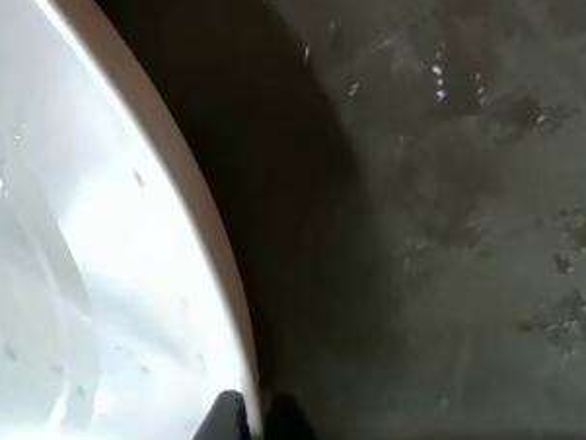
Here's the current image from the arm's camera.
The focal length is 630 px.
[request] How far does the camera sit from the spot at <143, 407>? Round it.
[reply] 12 cm
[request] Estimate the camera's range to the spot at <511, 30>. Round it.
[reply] 7 cm
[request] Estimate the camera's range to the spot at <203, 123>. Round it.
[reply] 9 cm
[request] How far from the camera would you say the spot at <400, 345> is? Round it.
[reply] 9 cm
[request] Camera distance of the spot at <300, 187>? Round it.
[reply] 9 cm
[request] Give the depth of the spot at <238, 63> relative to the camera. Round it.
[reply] 8 cm
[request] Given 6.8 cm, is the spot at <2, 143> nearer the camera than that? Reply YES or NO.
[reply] NO
